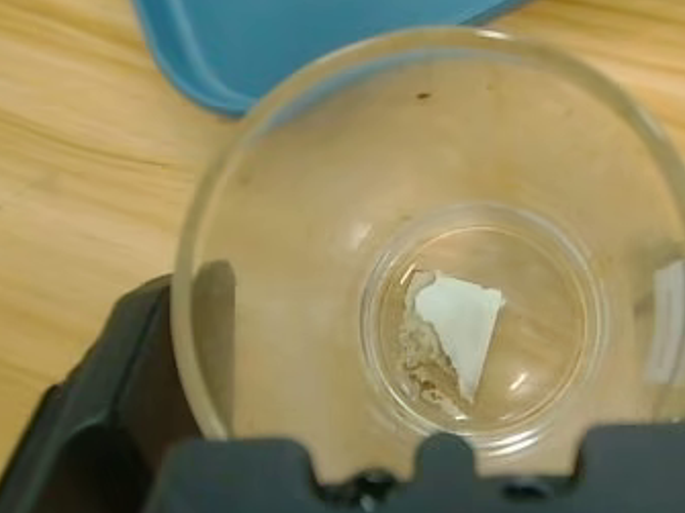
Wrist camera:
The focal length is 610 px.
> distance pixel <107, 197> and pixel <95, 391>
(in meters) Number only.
0.124
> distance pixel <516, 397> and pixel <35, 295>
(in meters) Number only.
0.149
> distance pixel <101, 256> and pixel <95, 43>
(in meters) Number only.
0.068
